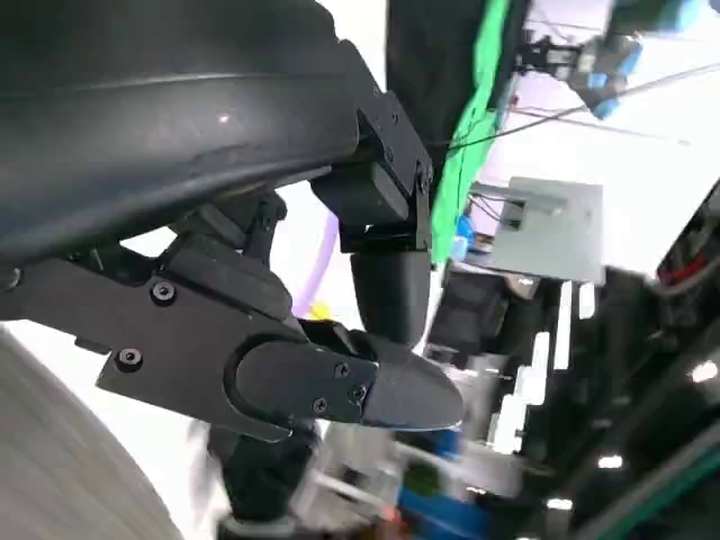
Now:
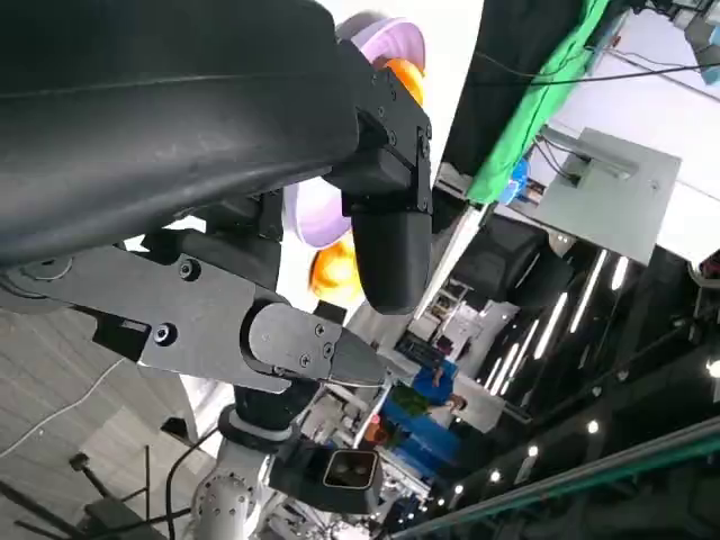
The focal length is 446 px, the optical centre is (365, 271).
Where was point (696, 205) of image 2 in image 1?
[631, 221]
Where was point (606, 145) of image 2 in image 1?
[535, 188]
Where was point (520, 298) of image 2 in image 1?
[503, 346]
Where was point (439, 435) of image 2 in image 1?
[466, 515]
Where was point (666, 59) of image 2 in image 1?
[558, 105]
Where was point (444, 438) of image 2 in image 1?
[472, 516]
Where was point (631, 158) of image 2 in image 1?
[559, 193]
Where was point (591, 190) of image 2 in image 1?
[532, 230]
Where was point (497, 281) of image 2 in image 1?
[475, 336]
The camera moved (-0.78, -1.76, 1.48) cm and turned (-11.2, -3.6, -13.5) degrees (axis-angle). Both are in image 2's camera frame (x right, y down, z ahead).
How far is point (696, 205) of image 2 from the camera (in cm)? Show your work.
In image 1: (631, 221)
Lens distortion: small
Corrected for the turn = (631, 221) rotated by (11.2, 3.6, 13.5) degrees = (694, 199)
Disparity in y = 199 - 205 = -6 px, too small to triangulate
Estimated depth: about 212.2 cm
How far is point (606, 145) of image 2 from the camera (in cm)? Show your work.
In image 1: (535, 188)
Lens distortion: small
Corrected for the turn = (535, 188) rotated by (11.2, 3.6, 13.5) degrees = (604, 140)
Disparity in y = 140 - 145 = -5 px, too small to triangulate
Estimated depth: about 156.2 cm
